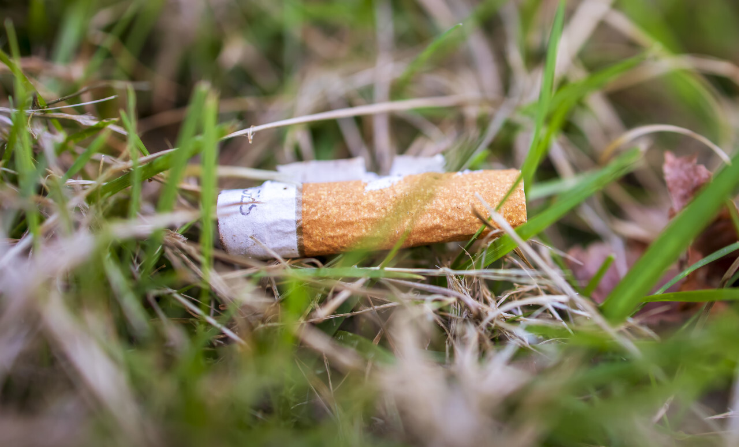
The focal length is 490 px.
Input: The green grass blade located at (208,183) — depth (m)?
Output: I'd say 0.041 m.
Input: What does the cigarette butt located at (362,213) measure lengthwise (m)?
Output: Roughly 0.029 m at its longest.
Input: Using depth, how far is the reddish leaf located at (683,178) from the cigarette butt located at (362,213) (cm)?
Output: It comes to 3.5 cm.
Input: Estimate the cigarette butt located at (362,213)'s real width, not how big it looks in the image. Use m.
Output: About 0.007 m across.
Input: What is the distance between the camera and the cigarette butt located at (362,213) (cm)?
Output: The cigarette butt located at (362,213) sits about 4.6 cm away.
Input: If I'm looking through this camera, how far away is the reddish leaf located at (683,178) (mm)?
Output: 52 mm, roughly.
